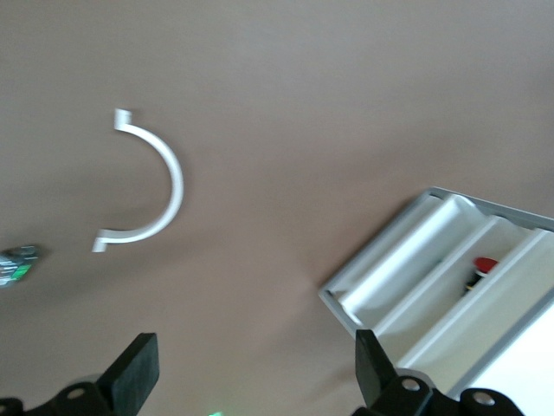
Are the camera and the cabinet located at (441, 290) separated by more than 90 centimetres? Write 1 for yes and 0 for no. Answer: 0
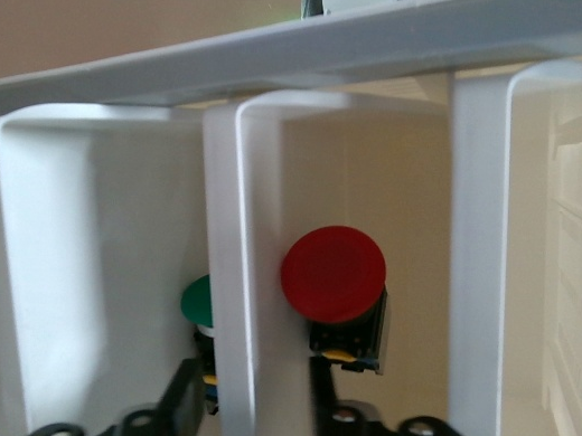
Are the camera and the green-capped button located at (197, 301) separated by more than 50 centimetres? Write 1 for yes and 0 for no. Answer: 0
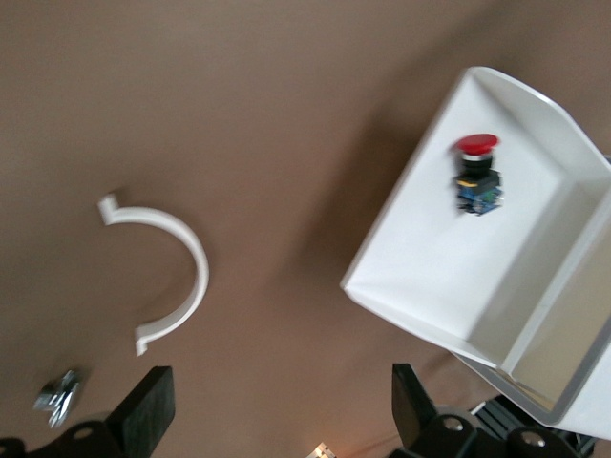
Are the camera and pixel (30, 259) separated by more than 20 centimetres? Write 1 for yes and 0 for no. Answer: 1
